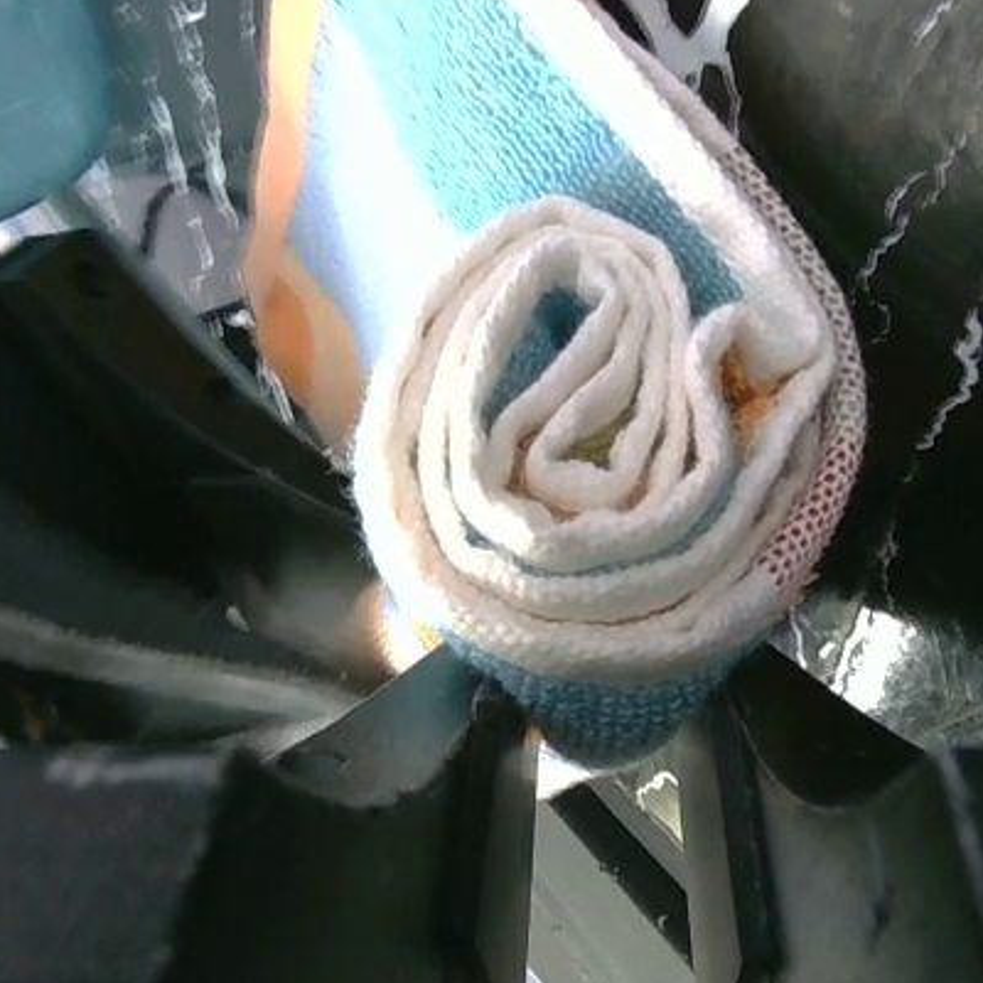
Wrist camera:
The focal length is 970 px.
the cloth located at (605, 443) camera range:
9.6 centimetres
